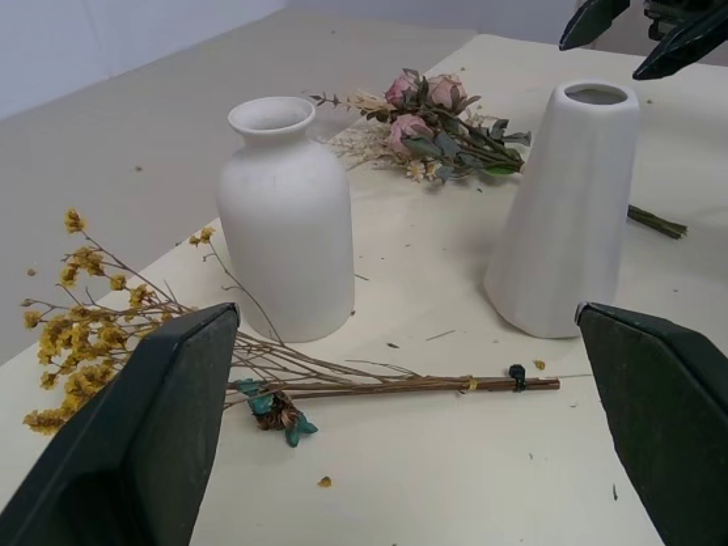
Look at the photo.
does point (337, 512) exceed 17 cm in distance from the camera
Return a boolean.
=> true
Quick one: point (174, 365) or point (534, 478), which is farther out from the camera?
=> point (534, 478)
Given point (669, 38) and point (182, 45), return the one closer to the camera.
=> point (669, 38)
